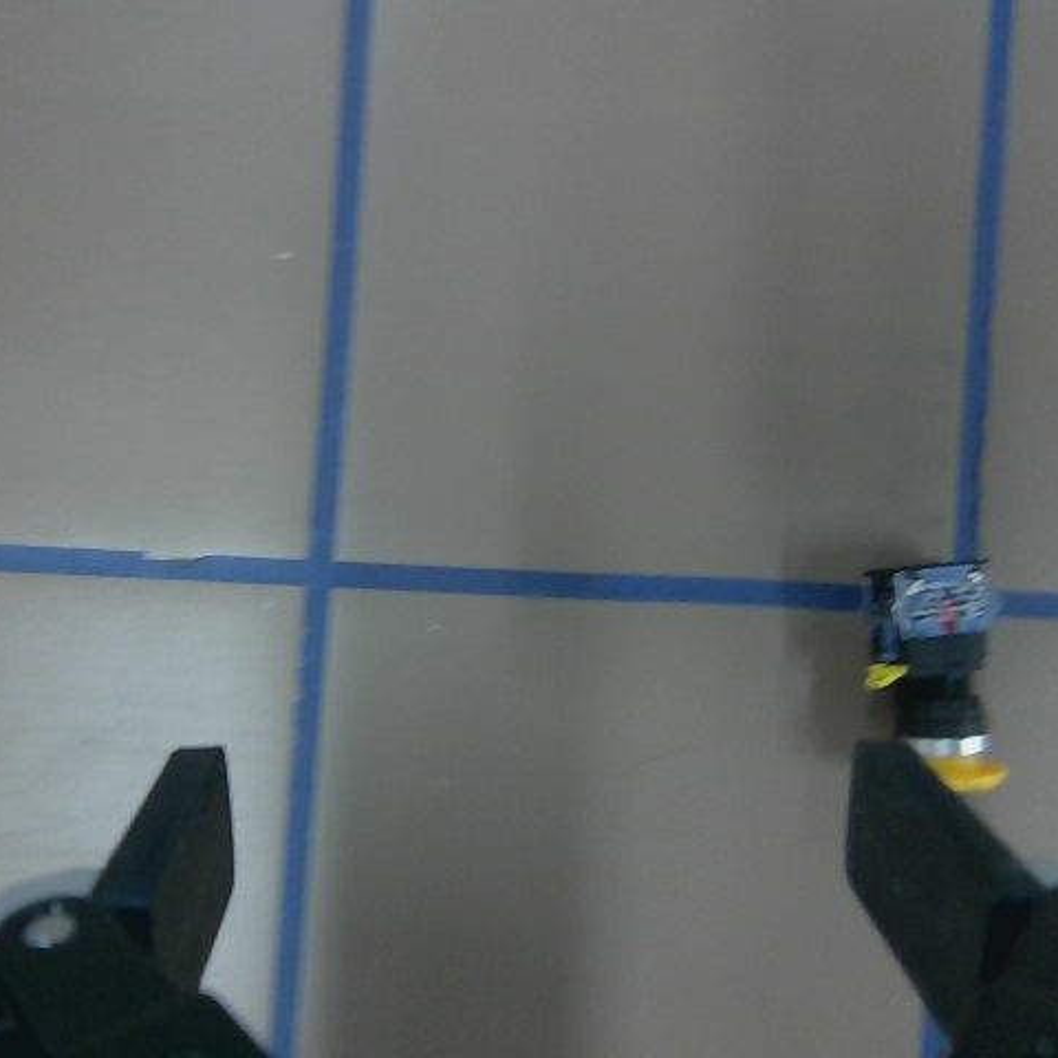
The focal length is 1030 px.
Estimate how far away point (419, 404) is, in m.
0.378
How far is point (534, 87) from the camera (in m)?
0.380
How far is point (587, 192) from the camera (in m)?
0.380
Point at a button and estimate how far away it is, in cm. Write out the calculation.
Pixel: (931, 662)
Edges: (867, 682), (974, 676)
Size in the image = sqrt((974 - 867)^2 + (682 - 676)^2) = 107 px
Physical size: about 3.7 cm
Distance = focal length * physical size / size in the image = 1030 * 3.7 / 107 = 35.6 cm
